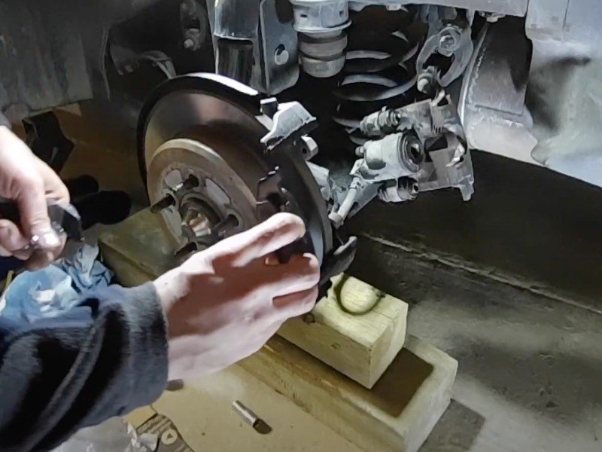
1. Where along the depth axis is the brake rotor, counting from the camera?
around 1.45 m
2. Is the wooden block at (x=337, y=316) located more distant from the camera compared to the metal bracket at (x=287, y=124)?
yep
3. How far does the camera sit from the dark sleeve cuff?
around 1.12 m
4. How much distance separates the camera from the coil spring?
around 1.60 m
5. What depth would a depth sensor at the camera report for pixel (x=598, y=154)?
around 1.37 m
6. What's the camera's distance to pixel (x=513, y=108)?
around 1.46 m
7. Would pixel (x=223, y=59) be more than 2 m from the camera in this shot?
nope
